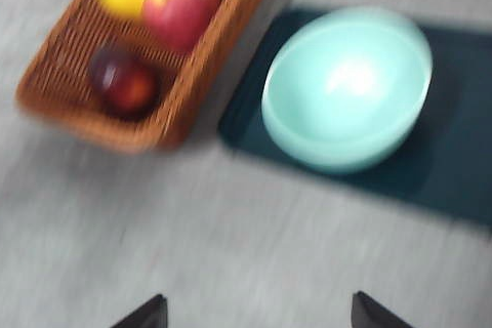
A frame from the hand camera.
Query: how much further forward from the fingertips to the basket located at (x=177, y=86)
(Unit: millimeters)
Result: 289
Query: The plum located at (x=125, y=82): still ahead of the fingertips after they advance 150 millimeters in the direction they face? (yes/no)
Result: yes
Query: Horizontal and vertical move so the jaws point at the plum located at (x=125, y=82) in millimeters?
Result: 120 left / 17 up
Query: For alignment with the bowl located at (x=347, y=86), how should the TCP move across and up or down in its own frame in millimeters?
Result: 76 right / 18 up
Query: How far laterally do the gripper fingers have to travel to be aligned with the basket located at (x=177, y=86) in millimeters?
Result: 67 left
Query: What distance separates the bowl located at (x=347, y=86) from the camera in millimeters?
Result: 390
